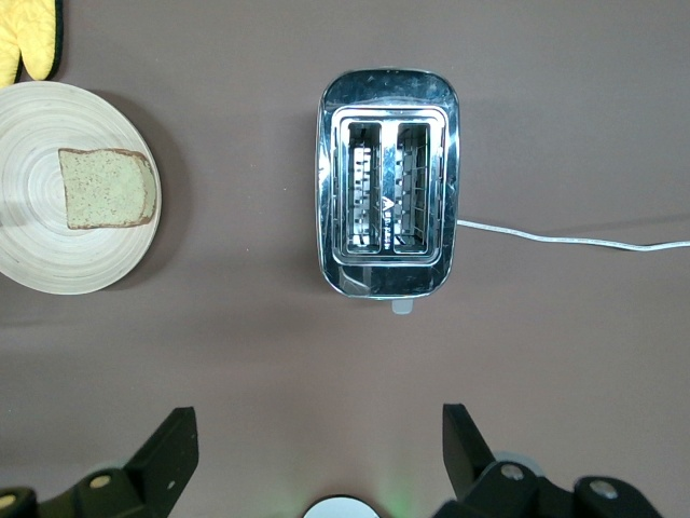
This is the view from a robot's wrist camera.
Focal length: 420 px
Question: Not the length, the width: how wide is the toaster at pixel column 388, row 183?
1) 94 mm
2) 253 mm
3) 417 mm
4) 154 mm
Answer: 4

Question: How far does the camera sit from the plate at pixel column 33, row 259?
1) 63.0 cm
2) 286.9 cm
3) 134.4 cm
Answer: 1

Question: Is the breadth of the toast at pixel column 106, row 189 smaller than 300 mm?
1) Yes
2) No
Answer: 1

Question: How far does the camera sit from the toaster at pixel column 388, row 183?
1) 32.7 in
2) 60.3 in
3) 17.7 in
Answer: 3

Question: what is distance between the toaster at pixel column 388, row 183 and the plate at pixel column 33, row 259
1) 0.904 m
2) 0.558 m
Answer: 2

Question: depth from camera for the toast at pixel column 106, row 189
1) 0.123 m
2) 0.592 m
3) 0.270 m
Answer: 2

